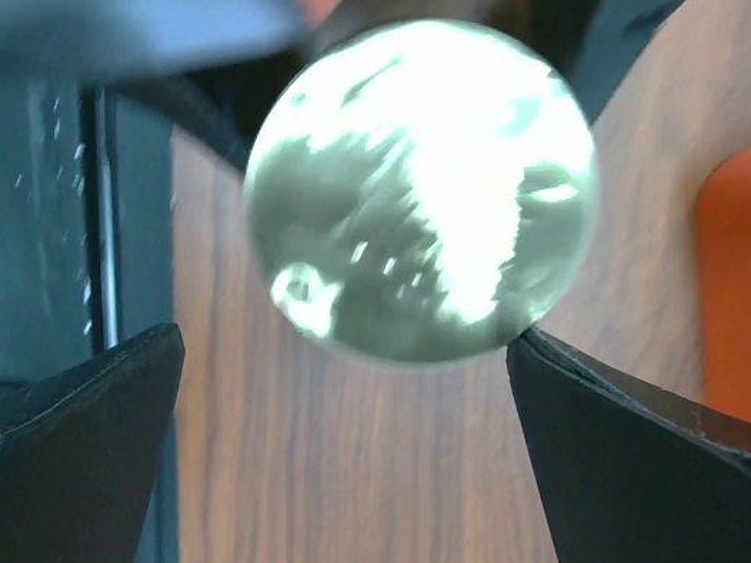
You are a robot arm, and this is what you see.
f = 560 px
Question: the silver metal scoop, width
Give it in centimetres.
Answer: The silver metal scoop: about 8.1 cm.

